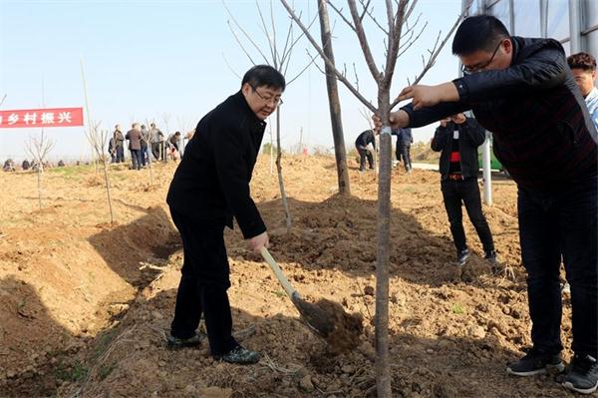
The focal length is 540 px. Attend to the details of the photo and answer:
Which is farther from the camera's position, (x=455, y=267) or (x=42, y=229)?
(x=42, y=229)

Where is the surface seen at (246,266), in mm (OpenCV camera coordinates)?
(-548, 710, 5652)

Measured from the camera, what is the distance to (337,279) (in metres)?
5.19

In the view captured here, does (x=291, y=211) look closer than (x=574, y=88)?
No

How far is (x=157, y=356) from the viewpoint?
3.43 meters

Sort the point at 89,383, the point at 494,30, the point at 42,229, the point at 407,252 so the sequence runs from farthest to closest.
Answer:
the point at 42,229
the point at 407,252
the point at 89,383
the point at 494,30

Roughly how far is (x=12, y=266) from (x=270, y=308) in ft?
11.1

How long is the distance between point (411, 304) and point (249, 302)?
4.38 ft

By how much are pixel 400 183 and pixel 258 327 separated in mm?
9635

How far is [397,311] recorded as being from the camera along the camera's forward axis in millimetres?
4242

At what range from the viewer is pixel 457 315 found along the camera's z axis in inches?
160

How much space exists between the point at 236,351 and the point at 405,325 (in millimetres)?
1347

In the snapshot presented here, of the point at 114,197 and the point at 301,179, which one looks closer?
the point at 114,197

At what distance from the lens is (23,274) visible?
5.83m

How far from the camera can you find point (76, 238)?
758 cm

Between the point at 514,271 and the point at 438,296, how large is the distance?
1130mm

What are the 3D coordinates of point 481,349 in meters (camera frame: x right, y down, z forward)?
(1.17, 0.96, 3.44)

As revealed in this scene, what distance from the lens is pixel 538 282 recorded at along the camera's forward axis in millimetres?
3033

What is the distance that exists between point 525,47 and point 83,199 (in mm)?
11616

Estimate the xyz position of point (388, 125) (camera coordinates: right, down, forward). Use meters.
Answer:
(0.39, -0.33, 2.38)

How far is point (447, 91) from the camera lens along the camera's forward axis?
2158 millimetres

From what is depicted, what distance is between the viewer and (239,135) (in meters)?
2.98

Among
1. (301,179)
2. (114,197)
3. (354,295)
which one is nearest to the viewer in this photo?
(354,295)
